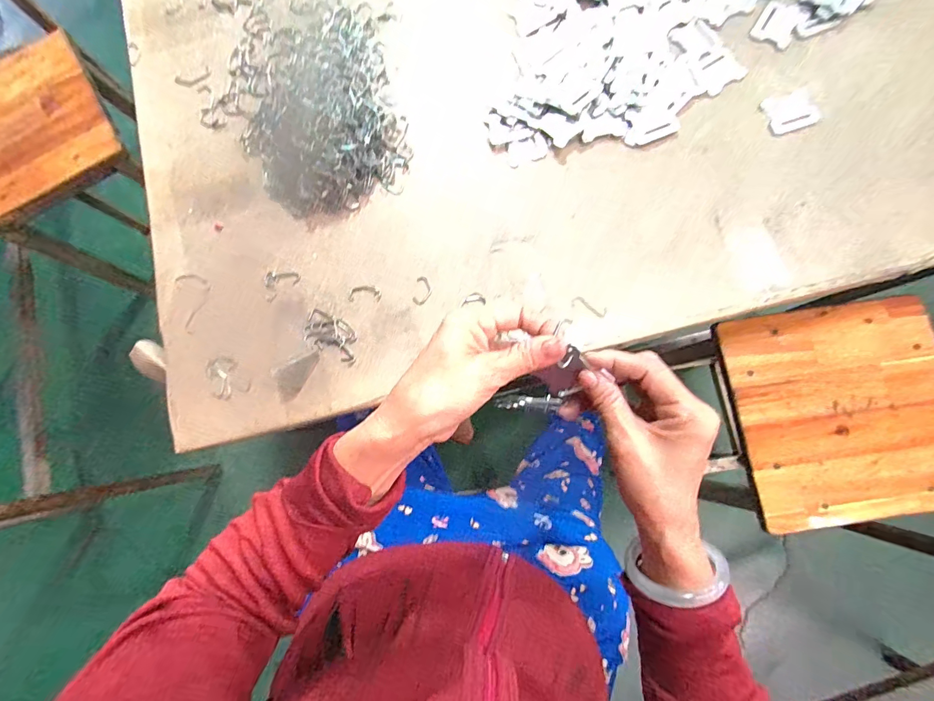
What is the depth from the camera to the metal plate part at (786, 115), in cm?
45.4
